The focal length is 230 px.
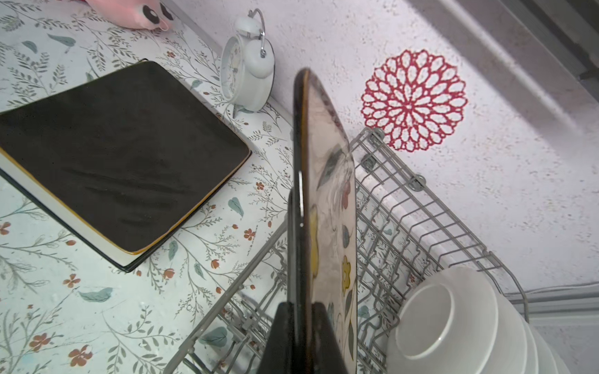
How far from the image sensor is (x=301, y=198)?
0.080 metres

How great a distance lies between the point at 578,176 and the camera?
0.343 metres

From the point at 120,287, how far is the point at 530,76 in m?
0.569

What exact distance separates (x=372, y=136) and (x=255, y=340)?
14.99 inches

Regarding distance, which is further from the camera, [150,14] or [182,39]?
[182,39]

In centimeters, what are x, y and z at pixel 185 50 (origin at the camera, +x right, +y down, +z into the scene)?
(-22.2, -25.1, 45.3)

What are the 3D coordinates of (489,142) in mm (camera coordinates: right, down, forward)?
(314, -69, 378)

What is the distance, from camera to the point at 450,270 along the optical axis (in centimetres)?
33.6

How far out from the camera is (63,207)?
23.7 cm

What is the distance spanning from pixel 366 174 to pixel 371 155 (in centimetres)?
4.8

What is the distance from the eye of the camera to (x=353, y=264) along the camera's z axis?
0.591 ft

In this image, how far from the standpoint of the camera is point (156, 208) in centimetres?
27.3

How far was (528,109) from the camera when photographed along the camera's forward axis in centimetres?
32.9

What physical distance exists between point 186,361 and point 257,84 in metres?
0.357

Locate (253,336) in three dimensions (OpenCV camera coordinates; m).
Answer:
(-0.058, 0.175, 0.294)

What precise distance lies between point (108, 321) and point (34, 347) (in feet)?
0.172

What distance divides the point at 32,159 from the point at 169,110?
151 millimetres

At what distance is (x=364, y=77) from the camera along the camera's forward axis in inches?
16.52

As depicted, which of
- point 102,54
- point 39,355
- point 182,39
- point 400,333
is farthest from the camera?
point 182,39

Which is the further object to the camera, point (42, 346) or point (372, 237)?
point (372, 237)

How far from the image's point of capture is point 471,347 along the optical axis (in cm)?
24.1

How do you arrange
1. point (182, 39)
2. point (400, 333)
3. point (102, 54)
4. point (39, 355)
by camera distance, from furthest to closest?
point (182, 39), point (102, 54), point (400, 333), point (39, 355)

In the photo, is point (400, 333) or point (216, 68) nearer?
point (400, 333)
